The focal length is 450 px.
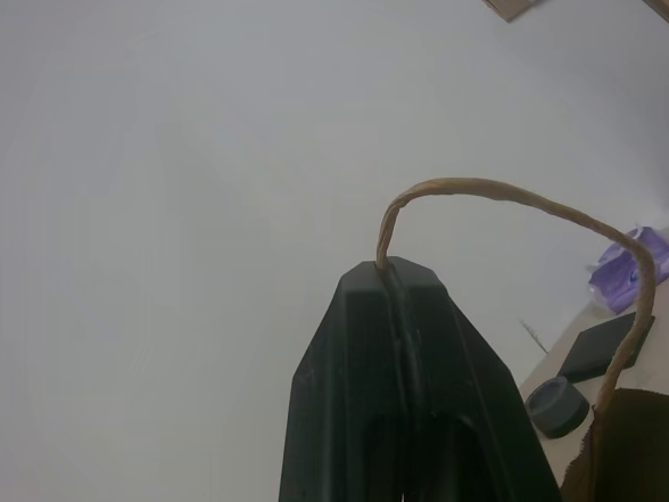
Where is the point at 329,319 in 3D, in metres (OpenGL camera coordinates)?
(-0.001, -0.011, -0.074)

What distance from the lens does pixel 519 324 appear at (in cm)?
71.4

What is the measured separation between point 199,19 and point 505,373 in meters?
0.932

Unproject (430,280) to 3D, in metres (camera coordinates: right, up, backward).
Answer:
(0.017, -0.005, -0.077)

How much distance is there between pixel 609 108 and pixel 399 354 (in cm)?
102.7

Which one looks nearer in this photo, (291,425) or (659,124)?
(291,425)

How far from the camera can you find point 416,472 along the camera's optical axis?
0.205 feet

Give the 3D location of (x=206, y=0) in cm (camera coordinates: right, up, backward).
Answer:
(-24.1, 47.4, -84.4)

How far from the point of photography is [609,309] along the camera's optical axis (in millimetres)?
634

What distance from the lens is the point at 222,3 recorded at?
0.846 m

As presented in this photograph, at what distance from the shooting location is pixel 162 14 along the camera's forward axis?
0.830m

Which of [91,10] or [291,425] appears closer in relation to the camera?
[291,425]

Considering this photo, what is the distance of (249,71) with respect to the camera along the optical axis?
2.684 feet

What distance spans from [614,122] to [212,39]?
2.613ft

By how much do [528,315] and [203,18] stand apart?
0.785m

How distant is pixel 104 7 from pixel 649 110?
42.60 inches

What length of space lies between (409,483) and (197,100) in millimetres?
833

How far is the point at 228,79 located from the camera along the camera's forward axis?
2.662ft

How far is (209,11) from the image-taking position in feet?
2.753

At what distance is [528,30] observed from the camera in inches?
35.99
